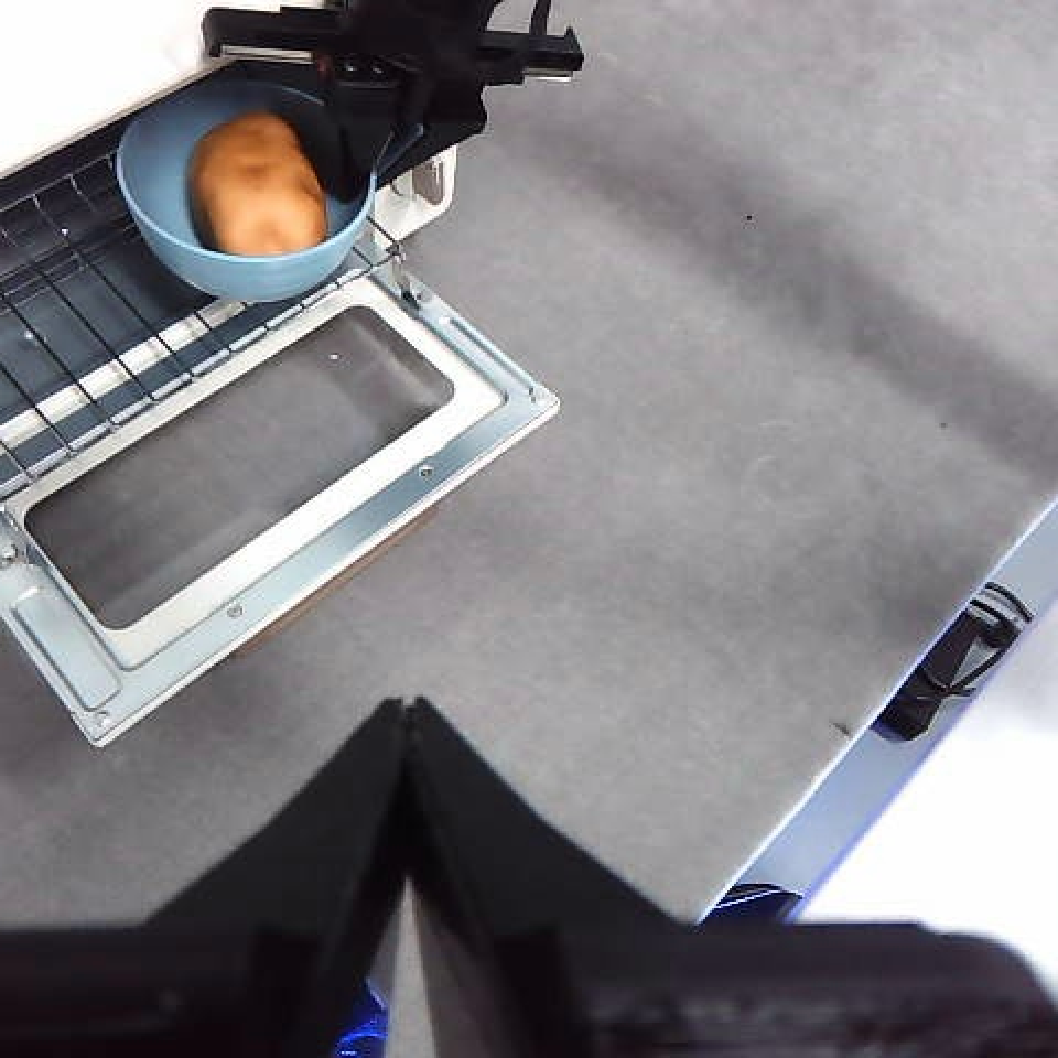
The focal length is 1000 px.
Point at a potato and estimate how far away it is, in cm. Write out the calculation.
Pixel: (263, 184)
Opposite edges: (245, 116), (268, 253)
Size in pixels = sqrt((268 - 245)^2 + (253 - 116)^2) = 139 px
Actual size ≈ 6.8 cm
Depth = focal length * actual size / size in pixels = 1000 * 6.8 / 139 = 48.9 cm
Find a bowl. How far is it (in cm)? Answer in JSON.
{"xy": [179, 210], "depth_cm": 49.4}
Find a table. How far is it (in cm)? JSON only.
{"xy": [673, 444], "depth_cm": 57.9}
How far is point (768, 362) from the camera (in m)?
0.609
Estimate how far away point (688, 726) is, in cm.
49.9
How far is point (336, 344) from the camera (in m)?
0.609
